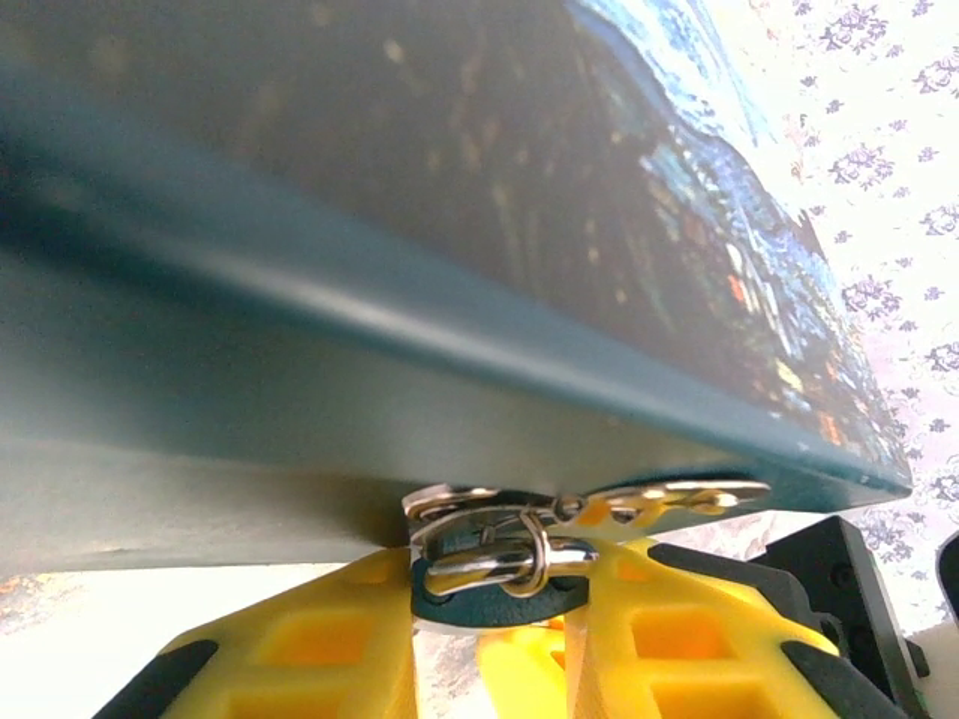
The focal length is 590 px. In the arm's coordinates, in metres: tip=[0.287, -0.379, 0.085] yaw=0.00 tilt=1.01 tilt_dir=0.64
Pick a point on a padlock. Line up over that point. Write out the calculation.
Padlock: at (483, 601)
Going straight down, the gripper lands at: (488, 577)
Offset right in the picture ≈ -0.011 m
Offset up in the picture ≈ 0.001 m
Picture right, in the arm's axes = (cos(yaw), sin(yaw)) = (cos(0.00), sin(0.00)) = (1.000, 0.000)
Picture up, in the arm's axes = (-sin(yaw), cos(yaw)) = (0.000, 1.000)
Move = offset right × picture right + offset up × picture up = -0.011 × (1.000, 0.000) + 0.001 × (0.000, 1.000) = (-0.011, 0.001) m
Goal = tip + move = (0.287, -0.379) + (-0.011, 0.001) = (0.276, -0.378) m
Length of the move = √((-0.011)² + 0.001²) = 0.011 m
Lined up before the move (within 0.02 m)? 0.011 < 0.02, so yes
